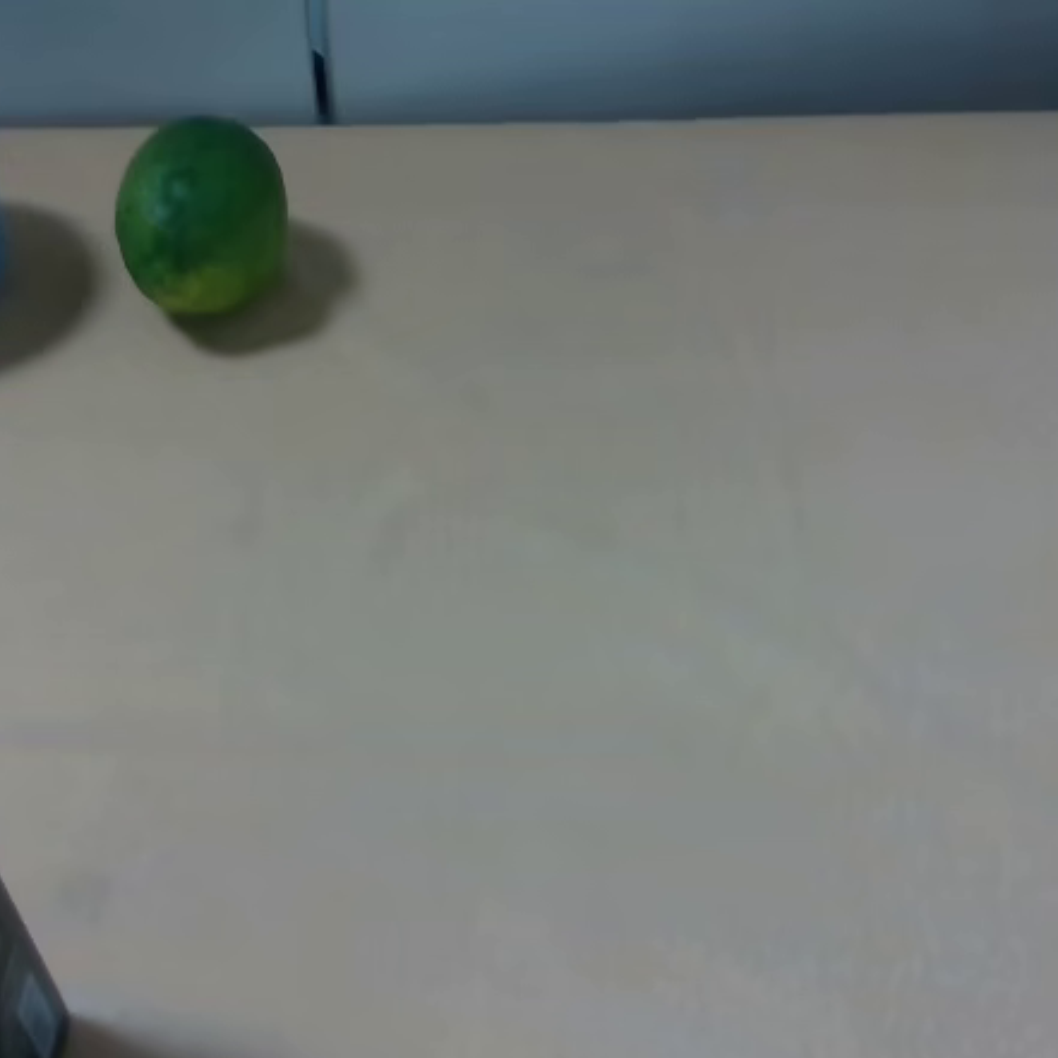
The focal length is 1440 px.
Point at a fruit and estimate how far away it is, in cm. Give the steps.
Location: (202, 221)
Opposite edges: (201, 118), (201, 313)
Apparent size = 313 - 118 = 195 px
Physical size ≈ 7.3 cm
Depth = focal length * physical size / apparent size = 1440 * 7.3 / 195 = 53.9 cm
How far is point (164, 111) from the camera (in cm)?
66.1
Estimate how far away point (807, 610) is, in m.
0.471
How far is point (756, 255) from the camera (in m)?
0.589
